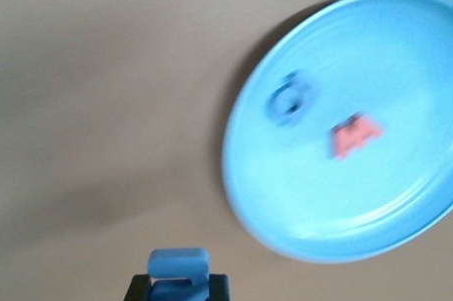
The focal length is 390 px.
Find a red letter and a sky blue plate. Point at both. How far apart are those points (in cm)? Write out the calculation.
Red letter: pixel (356, 135), depth ≈ 26.6 cm
Sky blue plate: pixel (422, 62), depth ≈ 25.4 cm
Offset in the image plane ≈ 6.2 cm
Depth offset = 26.6 - 25.4 = 1.2 cm
Total distance = sqrt(offset in the image plane^2 + depth offset^2) = sqrt(6.2^2 + 1.2^2) = 6.3 cm
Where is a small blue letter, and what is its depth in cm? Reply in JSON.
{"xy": [289, 101], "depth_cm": 25.1}
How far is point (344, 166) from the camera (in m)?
0.283
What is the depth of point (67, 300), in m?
0.307
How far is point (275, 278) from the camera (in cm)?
32.9
